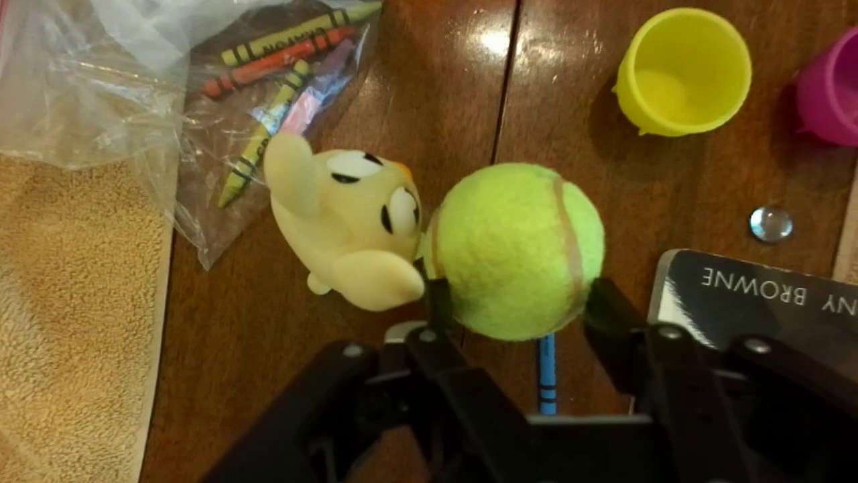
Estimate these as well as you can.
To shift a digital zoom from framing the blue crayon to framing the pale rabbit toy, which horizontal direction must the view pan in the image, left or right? left
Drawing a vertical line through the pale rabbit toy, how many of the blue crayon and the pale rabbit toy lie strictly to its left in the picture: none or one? none
